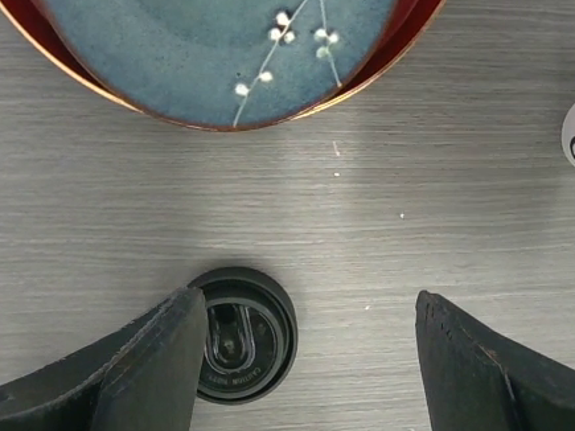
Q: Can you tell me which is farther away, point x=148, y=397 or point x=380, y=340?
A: point x=380, y=340
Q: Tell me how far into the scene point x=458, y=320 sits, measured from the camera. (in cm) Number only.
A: 11.2
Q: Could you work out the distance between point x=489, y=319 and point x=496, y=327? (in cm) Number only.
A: 0.9
